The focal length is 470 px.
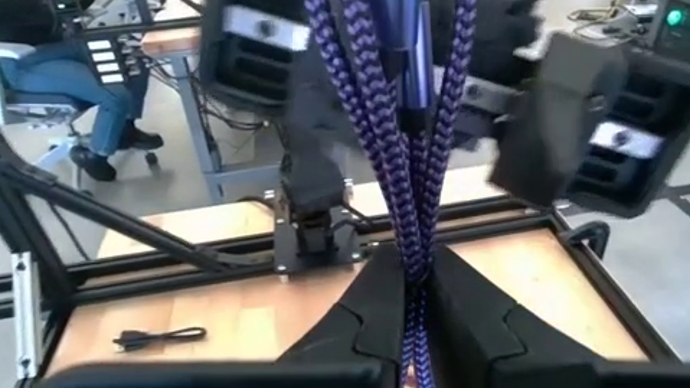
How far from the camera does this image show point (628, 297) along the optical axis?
1.928 feet

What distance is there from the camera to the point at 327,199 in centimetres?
61.9

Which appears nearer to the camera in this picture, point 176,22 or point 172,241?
point 172,241

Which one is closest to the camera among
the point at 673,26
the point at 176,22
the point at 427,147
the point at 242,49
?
the point at 427,147

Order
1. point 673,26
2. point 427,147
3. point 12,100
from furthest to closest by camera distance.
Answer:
point 673,26, point 12,100, point 427,147

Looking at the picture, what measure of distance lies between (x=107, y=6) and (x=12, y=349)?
164.2 centimetres

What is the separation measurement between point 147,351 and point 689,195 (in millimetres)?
2336

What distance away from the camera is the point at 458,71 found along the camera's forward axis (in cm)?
8.7

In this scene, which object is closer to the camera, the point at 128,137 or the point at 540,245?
the point at 540,245

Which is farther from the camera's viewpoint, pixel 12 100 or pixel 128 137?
pixel 128 137

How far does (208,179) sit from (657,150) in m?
2.06

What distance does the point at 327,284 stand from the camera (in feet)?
2.21

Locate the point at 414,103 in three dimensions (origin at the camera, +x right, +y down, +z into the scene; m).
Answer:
(0.013, -0.017, 0.085)

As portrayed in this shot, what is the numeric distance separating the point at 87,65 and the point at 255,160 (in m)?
0.76

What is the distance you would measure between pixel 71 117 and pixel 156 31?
0.81 m

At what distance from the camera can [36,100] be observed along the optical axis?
7.237 ft

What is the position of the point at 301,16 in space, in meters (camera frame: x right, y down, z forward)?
(-0.016, -0.065, 0.172)

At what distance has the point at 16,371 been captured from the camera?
0.60 meters

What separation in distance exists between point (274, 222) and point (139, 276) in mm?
209

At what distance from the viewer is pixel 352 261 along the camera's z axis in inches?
27.09

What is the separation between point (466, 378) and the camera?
7.1cm

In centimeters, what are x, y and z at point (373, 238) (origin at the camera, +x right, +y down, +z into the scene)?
(4.5, 6.8, 72.2)

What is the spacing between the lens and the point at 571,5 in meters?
4.26
